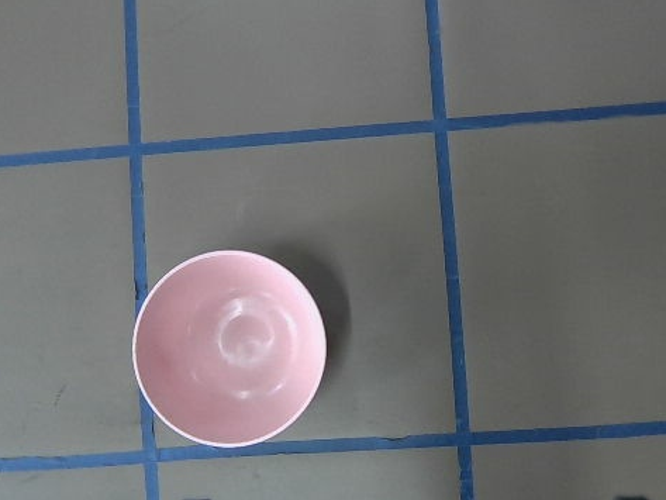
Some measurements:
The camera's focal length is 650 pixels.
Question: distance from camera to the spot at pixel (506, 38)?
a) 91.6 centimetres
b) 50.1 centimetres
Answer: b)

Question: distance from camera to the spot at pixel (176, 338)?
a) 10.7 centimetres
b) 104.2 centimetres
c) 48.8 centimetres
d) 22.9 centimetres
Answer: c)

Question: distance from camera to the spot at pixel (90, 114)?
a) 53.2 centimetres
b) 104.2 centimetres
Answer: a)

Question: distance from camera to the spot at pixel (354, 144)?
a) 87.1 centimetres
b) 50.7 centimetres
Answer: b)

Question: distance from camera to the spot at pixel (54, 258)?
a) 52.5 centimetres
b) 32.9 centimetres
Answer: a)

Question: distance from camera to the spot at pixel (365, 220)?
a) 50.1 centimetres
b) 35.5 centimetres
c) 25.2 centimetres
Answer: a)

